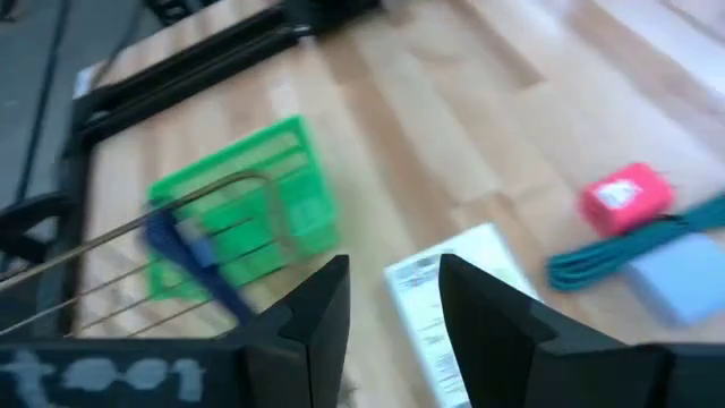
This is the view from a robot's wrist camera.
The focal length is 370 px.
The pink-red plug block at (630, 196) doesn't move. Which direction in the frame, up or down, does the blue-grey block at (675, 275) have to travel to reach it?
up
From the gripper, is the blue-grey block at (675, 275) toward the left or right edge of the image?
right
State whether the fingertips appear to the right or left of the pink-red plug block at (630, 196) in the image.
left
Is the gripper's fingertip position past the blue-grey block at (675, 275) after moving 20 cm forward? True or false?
true
